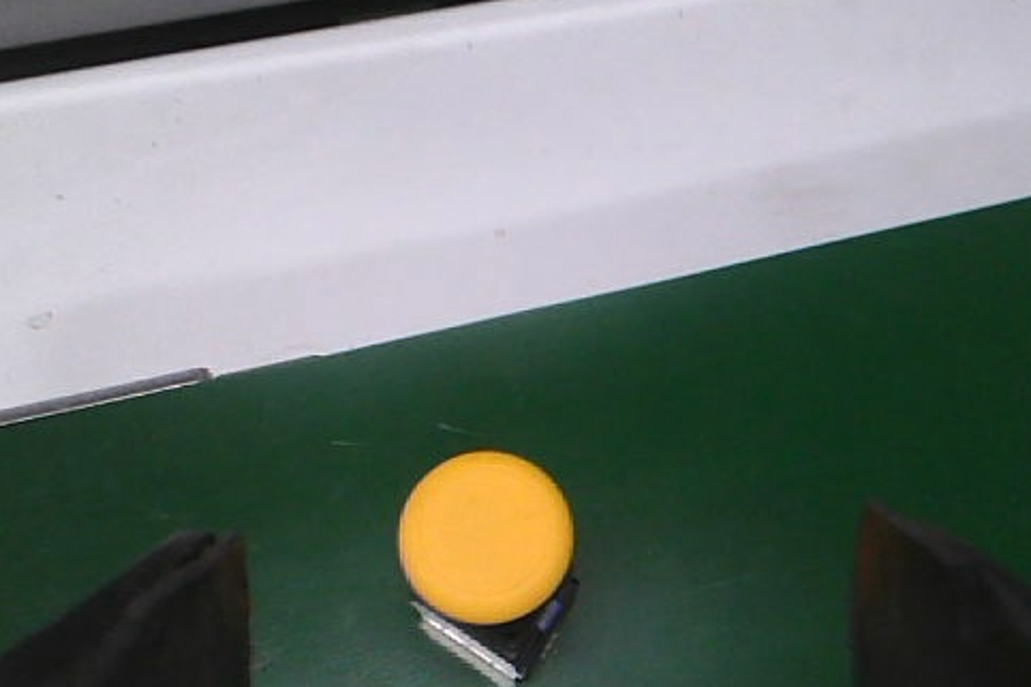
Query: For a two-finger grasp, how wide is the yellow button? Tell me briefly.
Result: roughly 39 mm
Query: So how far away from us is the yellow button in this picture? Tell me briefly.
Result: It's about 232 mm away.
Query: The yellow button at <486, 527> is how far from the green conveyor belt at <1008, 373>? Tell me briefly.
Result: Approximately 184 mm.
